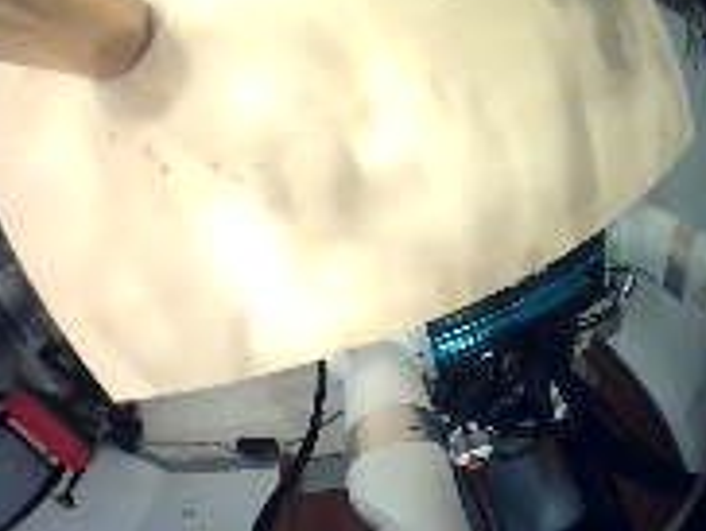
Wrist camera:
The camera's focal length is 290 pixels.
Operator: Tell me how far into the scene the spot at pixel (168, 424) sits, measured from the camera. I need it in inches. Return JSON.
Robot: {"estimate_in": 51.8}
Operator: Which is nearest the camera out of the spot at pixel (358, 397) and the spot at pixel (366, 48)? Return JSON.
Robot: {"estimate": "spot at pixel (366, 48)"}
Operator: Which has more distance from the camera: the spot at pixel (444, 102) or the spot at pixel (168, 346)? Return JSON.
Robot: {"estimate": "spot at pixel (168, 346)"}
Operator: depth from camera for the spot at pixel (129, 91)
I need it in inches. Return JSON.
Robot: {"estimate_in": 7.7}
